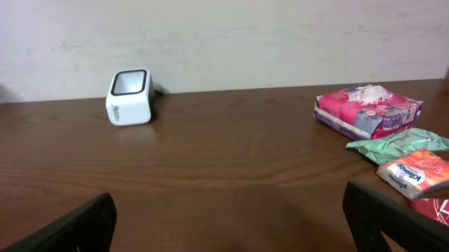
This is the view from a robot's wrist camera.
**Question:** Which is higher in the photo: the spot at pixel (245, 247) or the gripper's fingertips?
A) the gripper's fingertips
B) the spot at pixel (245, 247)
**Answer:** A

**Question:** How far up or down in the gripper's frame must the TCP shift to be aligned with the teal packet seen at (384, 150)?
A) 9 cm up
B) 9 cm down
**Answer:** B

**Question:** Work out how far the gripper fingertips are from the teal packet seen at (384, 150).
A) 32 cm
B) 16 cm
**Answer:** A

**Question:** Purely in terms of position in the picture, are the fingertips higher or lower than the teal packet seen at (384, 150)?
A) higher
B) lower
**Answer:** B

